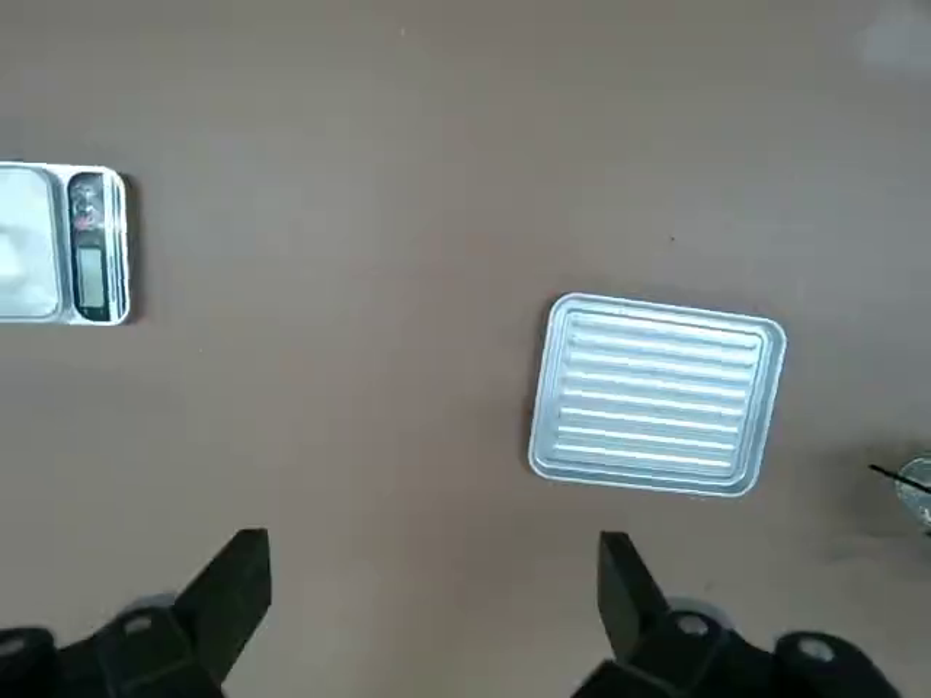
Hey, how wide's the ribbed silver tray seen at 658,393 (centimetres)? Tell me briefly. I'd estimate 25.7 cm.
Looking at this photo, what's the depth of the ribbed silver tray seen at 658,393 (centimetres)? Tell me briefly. It's 60.5 cm away.
